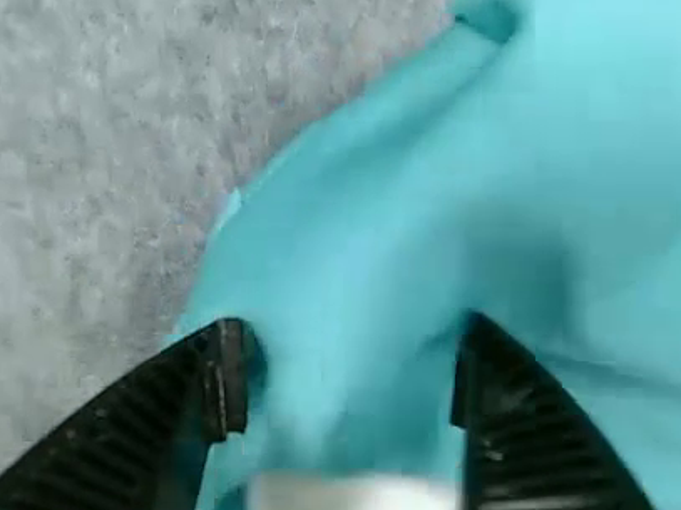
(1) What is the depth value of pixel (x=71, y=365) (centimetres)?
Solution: 18.4 cm
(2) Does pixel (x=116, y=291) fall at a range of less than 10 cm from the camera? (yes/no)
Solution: No
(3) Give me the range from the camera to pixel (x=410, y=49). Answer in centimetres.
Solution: 17.9 cm
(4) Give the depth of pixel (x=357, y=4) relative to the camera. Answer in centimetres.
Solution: 17.6 cm
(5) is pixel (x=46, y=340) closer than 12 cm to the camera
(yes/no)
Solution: No
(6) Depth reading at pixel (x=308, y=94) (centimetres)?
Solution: 17.8 cm
